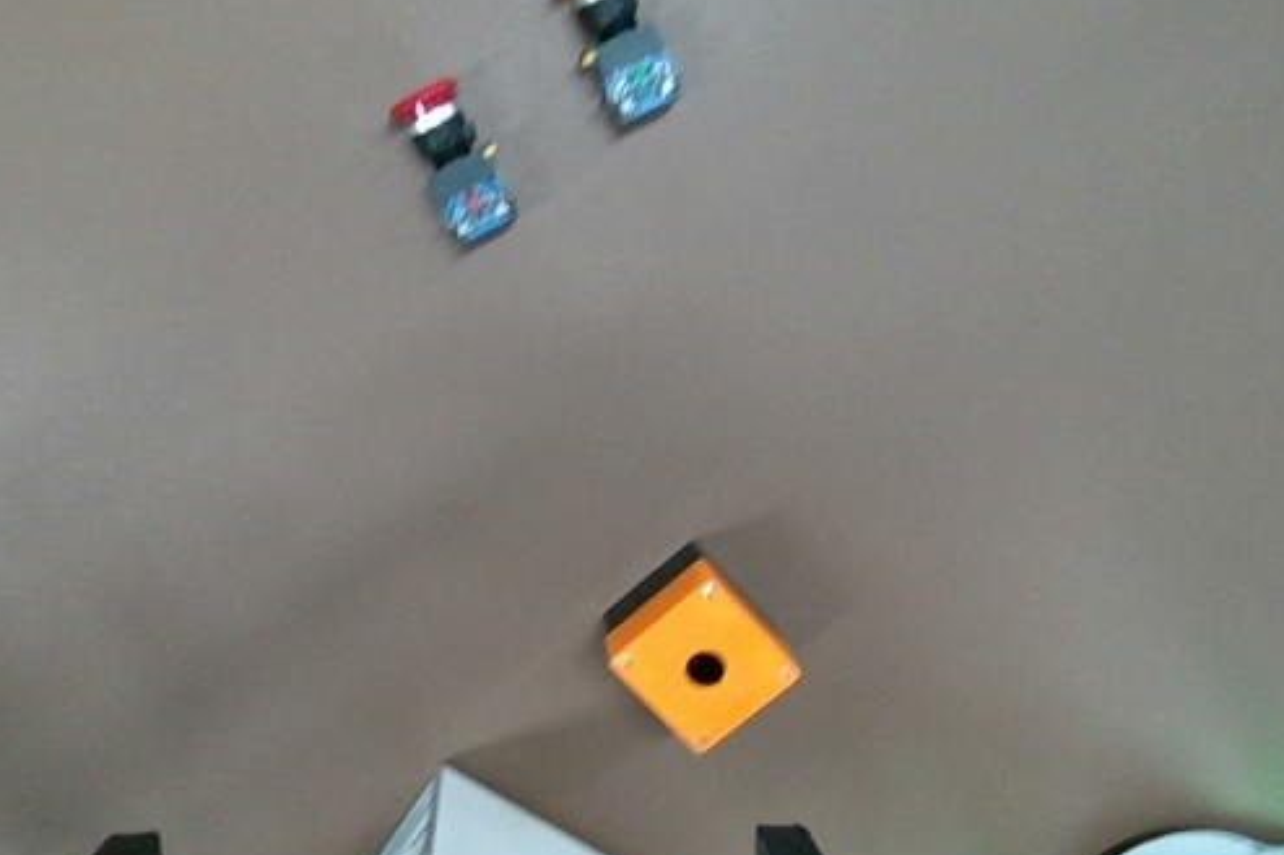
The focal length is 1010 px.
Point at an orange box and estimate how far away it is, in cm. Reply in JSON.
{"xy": [690, 648], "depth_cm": 53.6}
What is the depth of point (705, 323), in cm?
54.9
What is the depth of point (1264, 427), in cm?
56.1
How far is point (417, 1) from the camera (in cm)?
50.4
